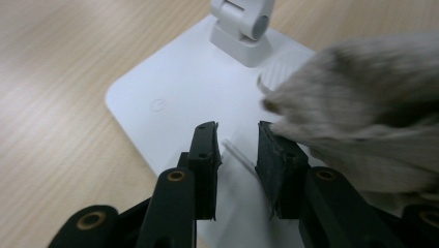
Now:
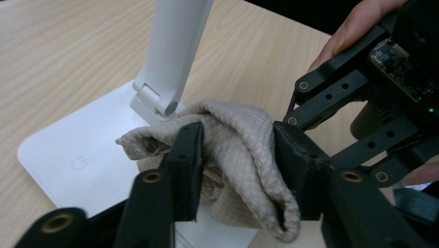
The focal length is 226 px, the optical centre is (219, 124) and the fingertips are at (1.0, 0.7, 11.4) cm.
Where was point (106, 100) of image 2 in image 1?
[184, 38]
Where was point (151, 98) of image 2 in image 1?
[233, 18]
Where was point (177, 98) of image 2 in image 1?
[267, 11]
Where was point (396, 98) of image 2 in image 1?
out of view
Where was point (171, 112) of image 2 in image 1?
[260, 32]
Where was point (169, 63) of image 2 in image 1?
out of view
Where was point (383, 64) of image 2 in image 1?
out of view
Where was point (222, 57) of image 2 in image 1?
out of view
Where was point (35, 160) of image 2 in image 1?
[119, 104]
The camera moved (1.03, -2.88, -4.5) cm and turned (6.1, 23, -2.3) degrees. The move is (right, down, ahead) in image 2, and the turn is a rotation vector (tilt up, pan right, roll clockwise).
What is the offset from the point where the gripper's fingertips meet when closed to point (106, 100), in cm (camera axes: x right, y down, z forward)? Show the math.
Match in image 1: (184, 38)
Lens distortion: small
Corrected for the turn = (184, 38) rotated by (-6.1, -23, 2.3) degrees = (86, 50)
Parallax in y = 50 - 100 = -50 px
Pixels from centre = 50 - 124 = -74 px
Depth = (focal length * move down - pixels from centre * move ahead) / parallax = (226 * (-2.88) - (-74) * (-4.5)) / (-50) = (-650.88 - 333) / (-50) = -983.88 / (-50) = 19.7 cm
Right of the camera: about -10.0 cm
Down from the camera: about -2.1 cm
From the fingertips = (right, down, depth) - fingertips = (-10.0, -2.1, 19.7) - (1.0, 0.7, 11.4) = (-11.0, -2.8, 8.3) cm
If I closed now, would that point be between the fingertips? no
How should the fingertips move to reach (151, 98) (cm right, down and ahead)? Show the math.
Match in image 1: (233, 18)
Lens distortion: small
Corrected for the turn = (233, 18) rotated by (-6.1, -23, 2.3) degrees = (145, 40)
Parallax in y = 40 - 98 = -58 px
Pixels from centre = 40 - 124 = -84 px
Depth = (focal length * move down - pixels from centre * move ahead) / parallax = (226 * (-2.88) - (-84) * (-4.5)) / (-58) = (-650.88 - 378) / (-58) = -1028.88 / (-58) = 17.7 cm
Right of the camera = (x - centre x) * depth / focal length = (151 - 219) * 17.7 / 226 = -5.3 cm
Down from the camera = (y - centre y) * depth / focal length = (98 - 124) * 17.7 / 226 = -2.0 cm
From the fingertips = (right, down, depth) - fingertips = (-5.3, -2.0, 17.7) - (1.0, 0.7, 11.4) = (-6.3, -2.7, 6.3) cm
If I closed now, would that point be between the fingertips? no
